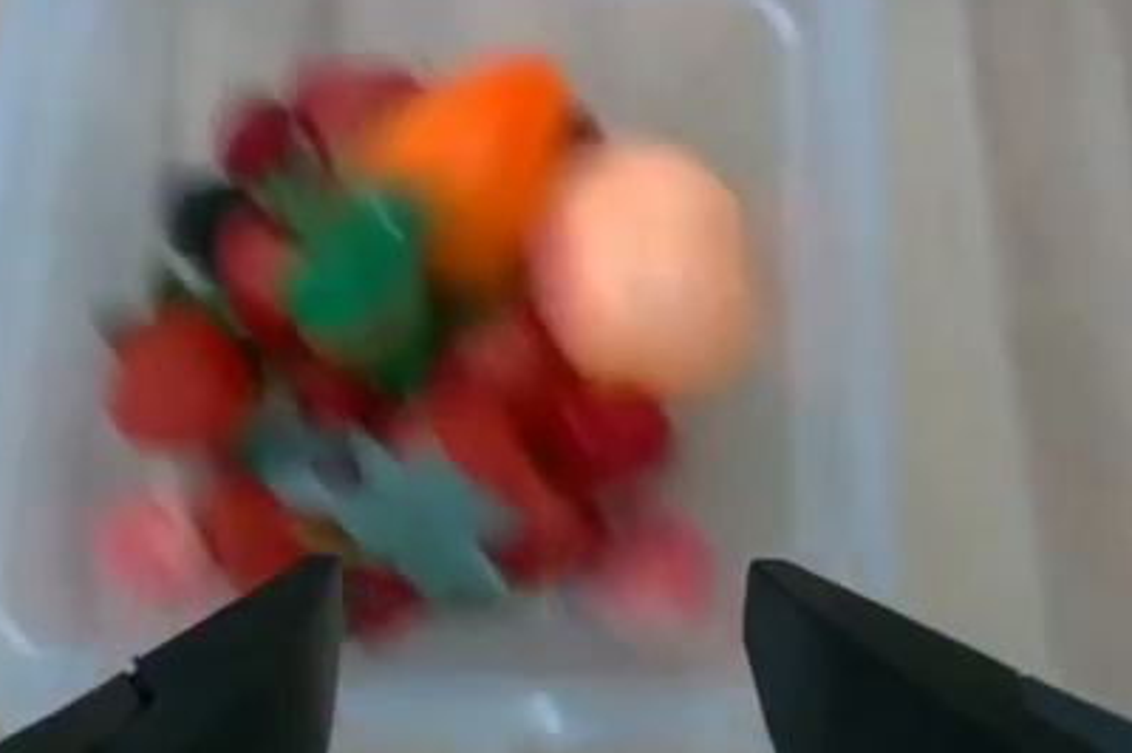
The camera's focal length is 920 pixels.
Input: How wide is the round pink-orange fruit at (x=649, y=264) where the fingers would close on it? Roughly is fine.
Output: about 45 mm
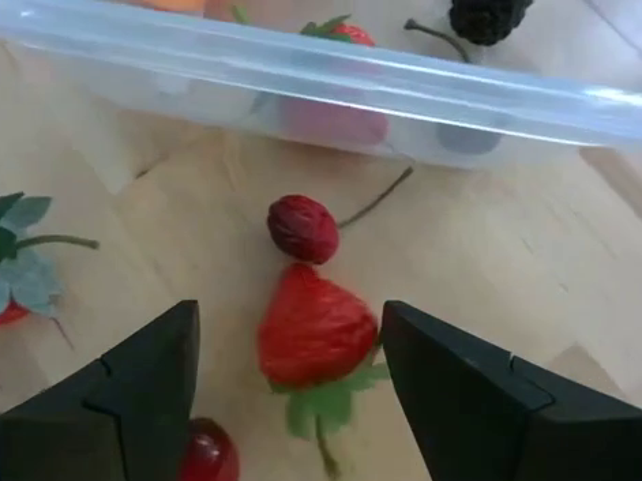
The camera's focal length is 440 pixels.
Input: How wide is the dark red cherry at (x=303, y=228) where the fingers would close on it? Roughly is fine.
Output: about 23 mm
